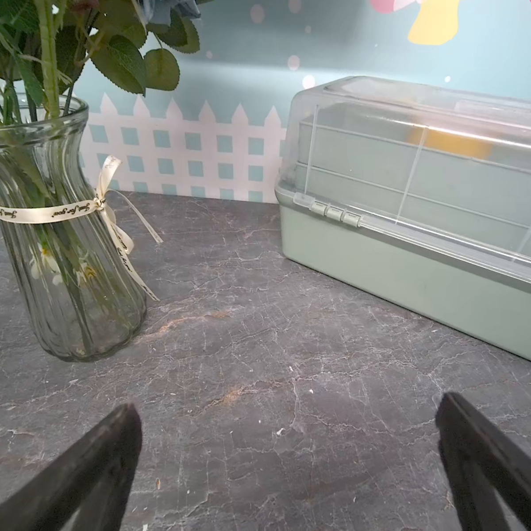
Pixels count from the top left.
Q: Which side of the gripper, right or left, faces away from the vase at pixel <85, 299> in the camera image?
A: right
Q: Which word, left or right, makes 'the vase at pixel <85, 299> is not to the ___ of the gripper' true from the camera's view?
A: right
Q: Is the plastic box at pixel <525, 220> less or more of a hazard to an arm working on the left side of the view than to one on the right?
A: less
